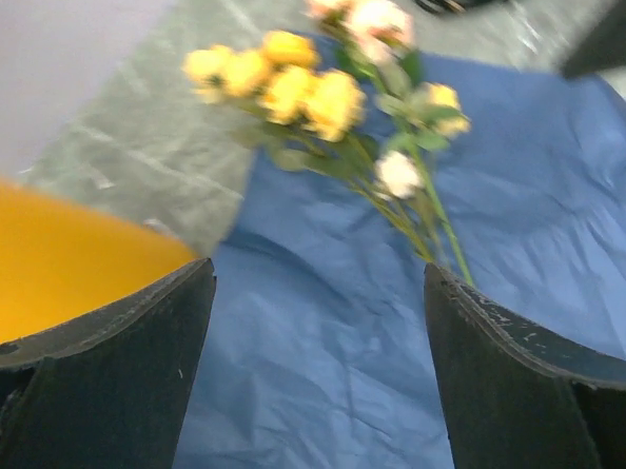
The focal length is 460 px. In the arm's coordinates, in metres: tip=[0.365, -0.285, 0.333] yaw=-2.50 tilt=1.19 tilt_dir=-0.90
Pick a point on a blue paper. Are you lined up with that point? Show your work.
Blue paper: at (614, 197)
Spot straight below the gripper: (353, 329)
Offset right in the picture ≈ 0.258 m
Offset up in the picture ≈ 0.128 m
Picture right, in the arm's axes = (cos(yaw), sin(yaw)) = (cos(-2.50), sin(-2.50)) = (-0.801, -0.598)
Picture up, in the arm's axes = (-sin(yaw), cos(yaw)) = (0.598, -0.801)
Move = offset right * picture right + offset up * picture up = 0.258 * (-0.801, -0.598) + 0.128 * (0.598, -0.801) = (-0.130, -0.257) m
New position = tip + move = (0.365, -0.285) + (-0.130, -0.257) = (0.235, -0.542) m
Length of the move = sqrt((-0.130)^2 + (-0.257)^2) = 0.288 m
Lined up (within 0.02 m)? 0.288 >= 0.02, so no
